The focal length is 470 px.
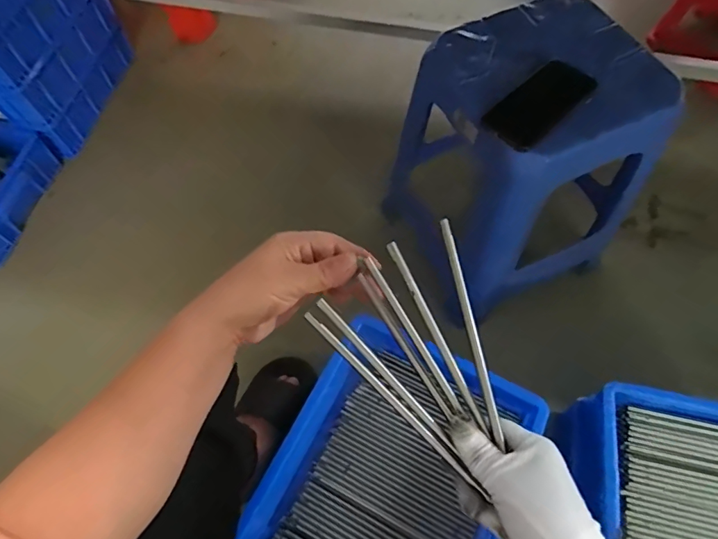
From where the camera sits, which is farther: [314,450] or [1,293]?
[1,293]

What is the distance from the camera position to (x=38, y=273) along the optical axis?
4.247 ft

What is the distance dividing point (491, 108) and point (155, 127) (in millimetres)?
1149

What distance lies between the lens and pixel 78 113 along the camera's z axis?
114.0 cm

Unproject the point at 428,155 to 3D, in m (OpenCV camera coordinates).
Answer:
(0.144, -0.234, 0.963)

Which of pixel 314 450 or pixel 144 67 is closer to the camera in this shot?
pixel 314 450

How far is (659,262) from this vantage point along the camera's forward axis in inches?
40.98

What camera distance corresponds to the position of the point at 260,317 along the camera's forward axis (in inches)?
14.05

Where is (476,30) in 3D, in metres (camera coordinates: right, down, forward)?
(0.176, -0.358, 0.699)

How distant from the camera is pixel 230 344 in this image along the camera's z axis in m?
0.358

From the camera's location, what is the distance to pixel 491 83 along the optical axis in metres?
0.632

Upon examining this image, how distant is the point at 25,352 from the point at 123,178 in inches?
22.02

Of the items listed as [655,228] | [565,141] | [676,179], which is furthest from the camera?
[676,179]

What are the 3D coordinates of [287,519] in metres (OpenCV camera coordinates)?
(-0.104, 0.362, 0.676)

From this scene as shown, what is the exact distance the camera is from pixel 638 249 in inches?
42.43

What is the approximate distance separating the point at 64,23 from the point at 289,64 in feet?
1.901

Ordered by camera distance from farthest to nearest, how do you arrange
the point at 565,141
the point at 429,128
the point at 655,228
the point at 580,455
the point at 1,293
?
the point at 1,293 > the point at 655,228 > the point at 429,128 > the point at 580,455 > the point at 565,141

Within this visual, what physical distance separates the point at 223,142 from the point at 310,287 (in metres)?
1.283

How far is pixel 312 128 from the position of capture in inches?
60.21

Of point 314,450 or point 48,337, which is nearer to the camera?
point 314,450

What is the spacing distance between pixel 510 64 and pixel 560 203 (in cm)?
43.3

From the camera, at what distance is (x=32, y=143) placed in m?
1.061

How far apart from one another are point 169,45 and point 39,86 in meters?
0.424
